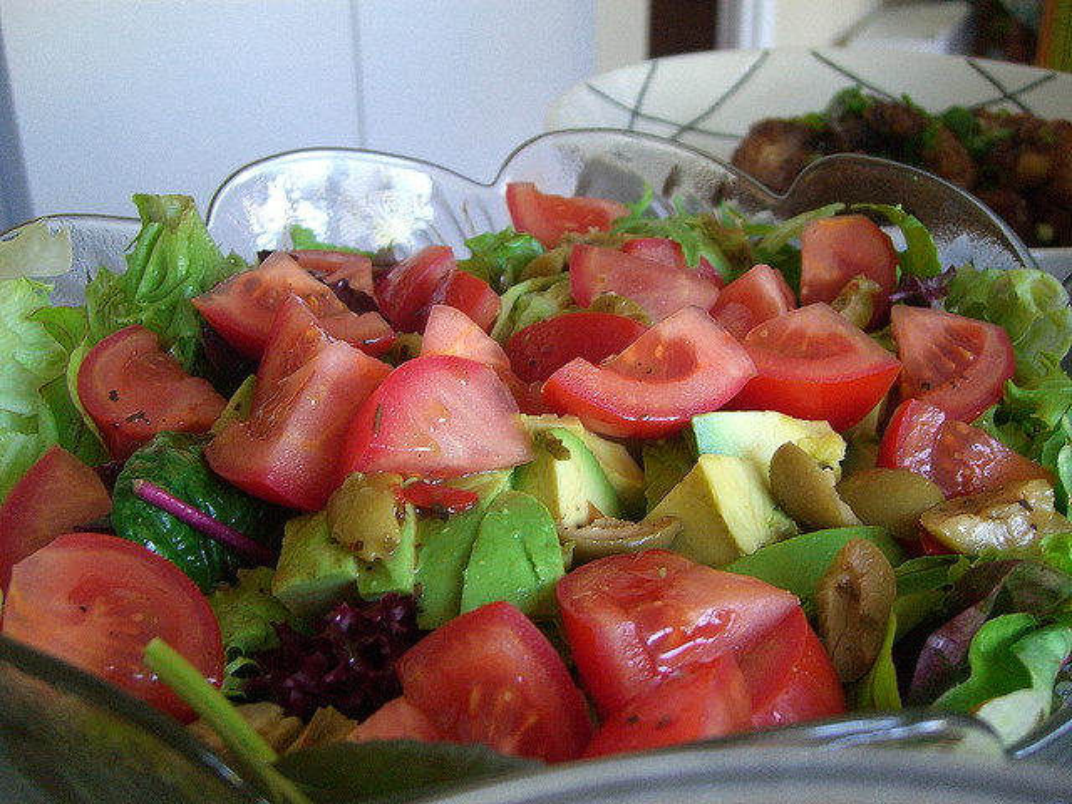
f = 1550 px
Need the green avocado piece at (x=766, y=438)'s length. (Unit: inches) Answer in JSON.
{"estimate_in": 1.3}
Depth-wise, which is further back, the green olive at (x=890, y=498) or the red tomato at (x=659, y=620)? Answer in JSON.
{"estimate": "green olive"}
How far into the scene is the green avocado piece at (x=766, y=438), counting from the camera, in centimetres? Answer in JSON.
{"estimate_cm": 33.0}
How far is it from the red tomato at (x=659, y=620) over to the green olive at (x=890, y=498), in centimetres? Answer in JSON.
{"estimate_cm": 7.0}
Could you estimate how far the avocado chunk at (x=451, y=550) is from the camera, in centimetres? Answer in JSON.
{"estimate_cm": 29.9}
